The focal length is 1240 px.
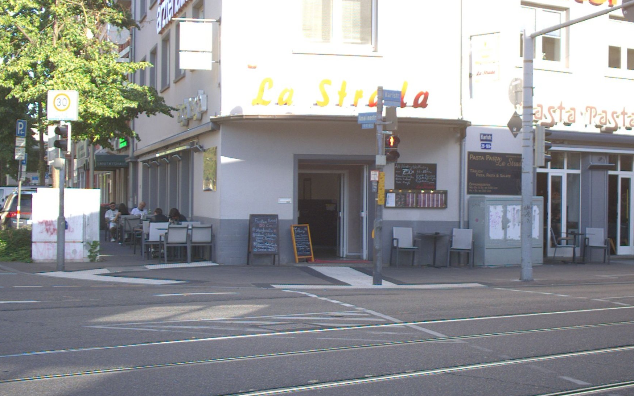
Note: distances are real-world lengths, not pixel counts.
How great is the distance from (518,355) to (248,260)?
15.8m

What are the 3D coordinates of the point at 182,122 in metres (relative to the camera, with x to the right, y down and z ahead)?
(-3.81, -2.15, 35.31)

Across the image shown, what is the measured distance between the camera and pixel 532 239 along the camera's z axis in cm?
2509

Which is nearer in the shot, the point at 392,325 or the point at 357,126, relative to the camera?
the point at 392,325

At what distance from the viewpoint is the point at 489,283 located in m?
24.7

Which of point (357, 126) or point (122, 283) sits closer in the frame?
point (122, 283)

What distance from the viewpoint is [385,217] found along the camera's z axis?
28060 mm

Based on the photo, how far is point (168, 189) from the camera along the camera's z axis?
38.2 metres

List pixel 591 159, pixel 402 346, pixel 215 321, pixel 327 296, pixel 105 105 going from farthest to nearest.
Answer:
pixel 591 159, pixel 105 105, pixel 327 296, pixel 215 321, pixel 402 346

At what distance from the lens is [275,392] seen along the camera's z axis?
31.1 ft

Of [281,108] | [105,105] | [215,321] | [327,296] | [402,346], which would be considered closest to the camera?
[402,346]

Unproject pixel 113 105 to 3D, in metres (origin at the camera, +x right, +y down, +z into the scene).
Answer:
(-4.82, -2.17, 29.34)

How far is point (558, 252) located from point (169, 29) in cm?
1401

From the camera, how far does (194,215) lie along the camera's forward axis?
33.1 meters

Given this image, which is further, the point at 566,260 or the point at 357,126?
the point at 566,260

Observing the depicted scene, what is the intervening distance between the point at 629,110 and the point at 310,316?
60.8 ft

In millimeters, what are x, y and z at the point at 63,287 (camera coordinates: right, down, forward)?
(-4271, 1491, 20883)

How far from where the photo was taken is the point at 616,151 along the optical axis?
31.6 meters

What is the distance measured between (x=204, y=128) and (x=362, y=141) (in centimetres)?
430

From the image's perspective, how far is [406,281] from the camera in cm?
2446

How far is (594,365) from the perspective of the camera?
11381 millimetres

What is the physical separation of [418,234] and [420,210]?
55 centimetres

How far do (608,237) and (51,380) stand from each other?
23141 mm
